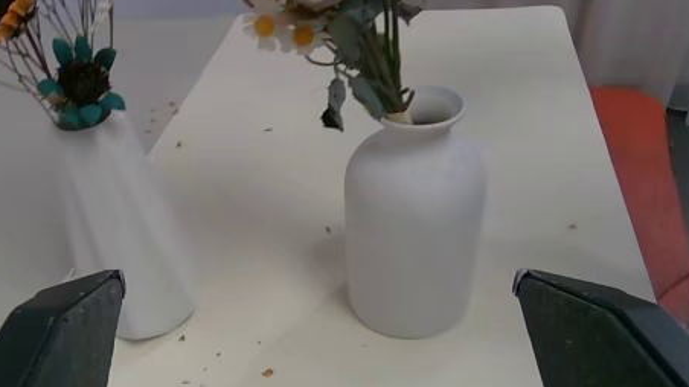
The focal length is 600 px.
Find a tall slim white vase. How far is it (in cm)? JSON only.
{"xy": [124, 227], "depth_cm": 35.0}
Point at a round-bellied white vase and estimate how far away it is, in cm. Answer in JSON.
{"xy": [415, 175], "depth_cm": 30.1}
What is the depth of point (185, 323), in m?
0.391
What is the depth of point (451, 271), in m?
0.330
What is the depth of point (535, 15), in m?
0.683
